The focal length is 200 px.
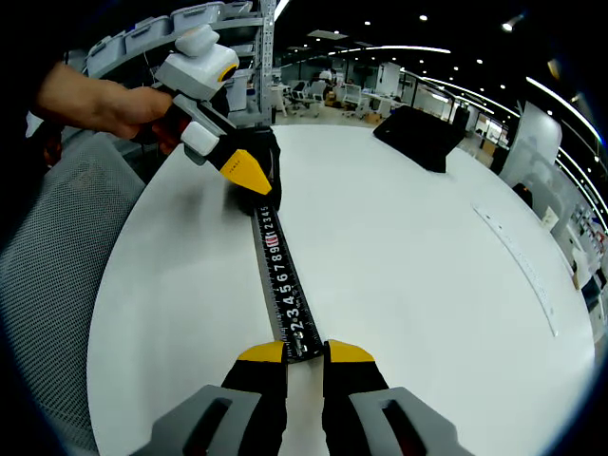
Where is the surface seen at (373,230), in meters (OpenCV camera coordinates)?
(0.074, -0.012, 0.214)

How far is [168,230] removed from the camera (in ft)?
0.65

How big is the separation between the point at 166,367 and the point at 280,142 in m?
0.42

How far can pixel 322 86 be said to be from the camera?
3.56 m

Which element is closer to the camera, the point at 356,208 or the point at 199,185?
the point at 356,208

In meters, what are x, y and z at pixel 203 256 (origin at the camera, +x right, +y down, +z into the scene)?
(-0.099, 0.015, 0.176)

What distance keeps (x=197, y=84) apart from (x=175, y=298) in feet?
0.68

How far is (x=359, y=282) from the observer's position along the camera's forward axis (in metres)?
0.17

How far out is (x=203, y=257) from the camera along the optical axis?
17.5cm

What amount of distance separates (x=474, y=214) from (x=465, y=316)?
22.8 centimetres

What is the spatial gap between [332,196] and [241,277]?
15.5 centimetres

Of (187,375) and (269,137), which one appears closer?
(187,375)

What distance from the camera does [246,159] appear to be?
0.562 ft

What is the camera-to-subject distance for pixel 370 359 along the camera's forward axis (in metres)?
0.08

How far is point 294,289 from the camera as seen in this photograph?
137 mm

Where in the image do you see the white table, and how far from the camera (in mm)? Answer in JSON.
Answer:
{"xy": [408, 286], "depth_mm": 166}

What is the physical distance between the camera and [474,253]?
0.660 feet

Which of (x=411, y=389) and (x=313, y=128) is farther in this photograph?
(x=313, y=128)
